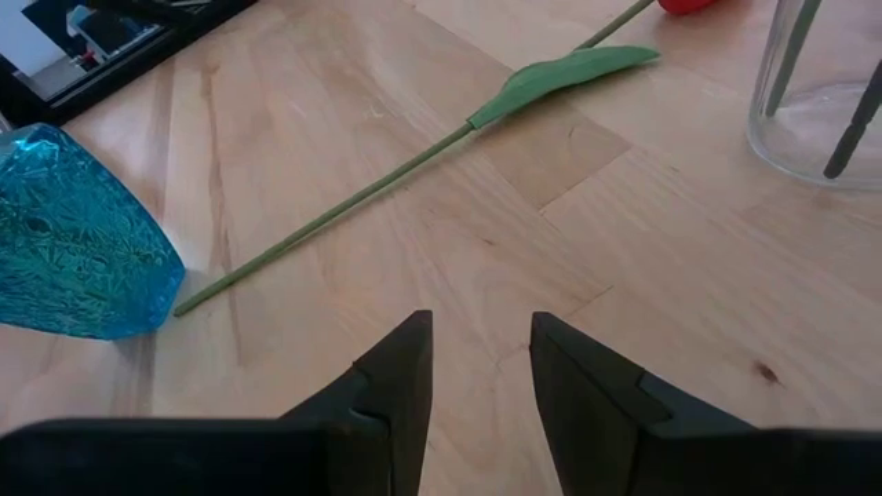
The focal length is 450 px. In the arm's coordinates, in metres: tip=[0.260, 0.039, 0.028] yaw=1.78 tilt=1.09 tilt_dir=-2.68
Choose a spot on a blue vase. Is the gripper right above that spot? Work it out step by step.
Blue vase: pixel (90, 261)
Spot straight below the gripper: (532, 387)
Error right in the image ≈ -0.176 m
Error up in the image ≈ 0.064 m
Image right, in the arm's axes = (cos(yaw), sin(yaw)) = (cos(1.78), sin(1.78)) = (-0.208, 0.978)
Image up, in the arm's axes = (-sin(yaw), cos(yaw)) = (-0.978, -0.208)
Move = error right × image right + error up × image up = -0.176 × (-0.208, 0.978) + 0.064 × (-0.978, -0.208) = (-0.026, -0.185) m
Target = tip + move = (0.260, 0.039) + (-0.026, -0.185) = (0.234, -0.146) m
Distance to move = √((-0.026)² + (-0.185)²) = 0.187 m
Lined up (within 0.02 m)? 0.187 ≥ 0.02, so no
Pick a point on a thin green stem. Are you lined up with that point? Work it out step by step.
Thin green stem: pixel (323, 221)
Spot straight below the gripper: (532, 387)
Error right in the image ≈ -0.095 m
Error up in the image ≈ 0.101 m
Image right, in the arm's axes = (cos(yaw), sin(yaw)) = (cos(1.78), sin(1.78)) = (-0.208, 0.978)
Image up, in the arm's axes = (-sin(yaw), cos(yaw)) = (-0.978, -0.208)
Move = error right × image right + error up × image up = -0.095 × (-0.208, 0.978) + 0.101 × (-0.978, -0.208) = (-0.079, -0.114) m
Target = tip + move = (0.260, 0.039) + (-0.079, -0.114) = (0.181, -0.075) m
Distance to move = √((-0.079)² + (-0.114)²) = 0.139 m
Lined up (within 0.02 m)? 0.139 ≥ 0.02, so no
